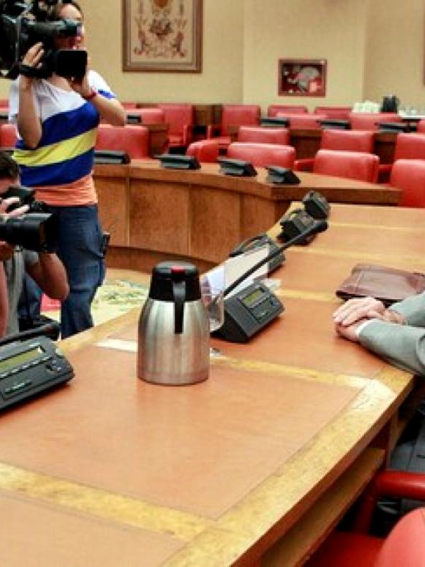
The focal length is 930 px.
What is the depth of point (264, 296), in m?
2.055
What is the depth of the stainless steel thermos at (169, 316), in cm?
168.0
